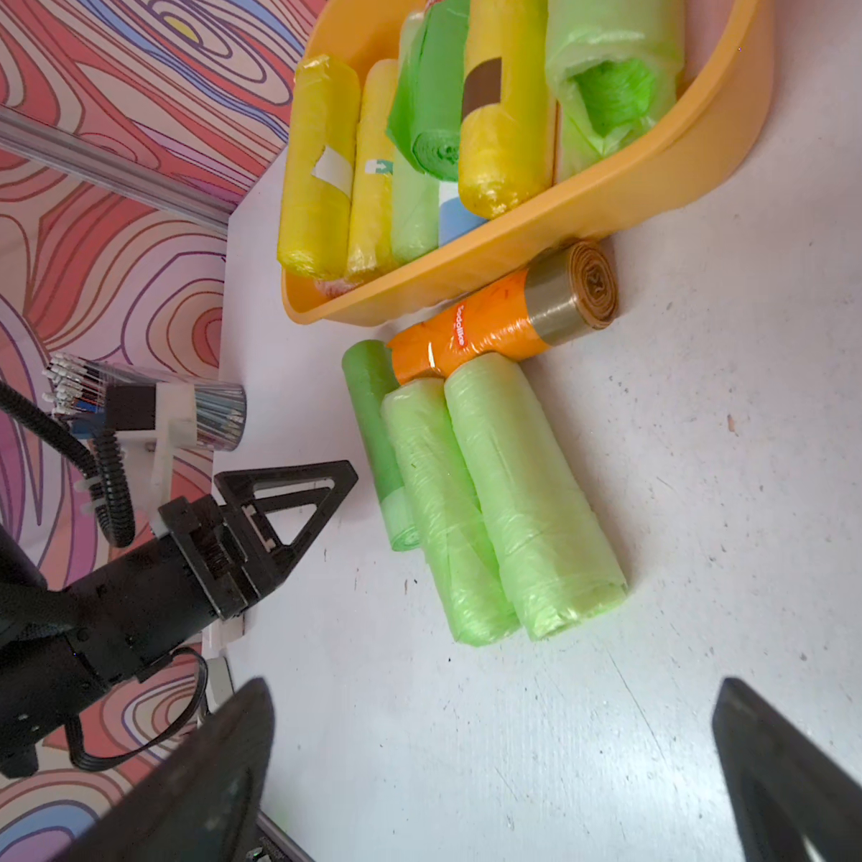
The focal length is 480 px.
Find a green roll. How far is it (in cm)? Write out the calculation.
Location: (561, 572)
Opposite edges: (458, 369), (583, 620)
Size in the image = sqrt((583 - 458)^2 + (620 - 369)^2) = 280 px
Physical size: about 13.7 cm
Depth = focal length * physical size / size in the image = 480 * 13.7 / 280 = 23.5 cm
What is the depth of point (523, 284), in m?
0.25
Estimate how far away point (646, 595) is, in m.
0.23
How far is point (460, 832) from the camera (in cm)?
30.1
